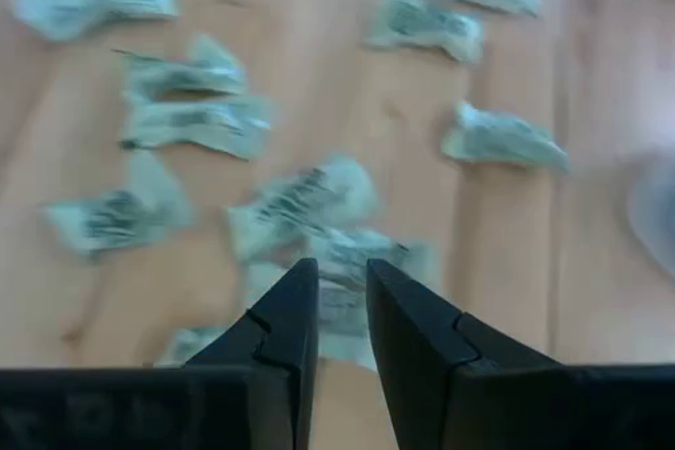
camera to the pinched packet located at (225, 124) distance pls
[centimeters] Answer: roughly 17.1 cm
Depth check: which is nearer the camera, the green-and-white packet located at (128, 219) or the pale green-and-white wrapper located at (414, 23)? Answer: the green-and-white packet
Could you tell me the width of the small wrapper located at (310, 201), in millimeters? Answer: roughly 23 mm
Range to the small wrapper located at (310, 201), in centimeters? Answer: roughly 17.1 cm
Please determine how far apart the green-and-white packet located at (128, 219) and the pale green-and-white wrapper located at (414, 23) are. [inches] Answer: roughly 5.8 in
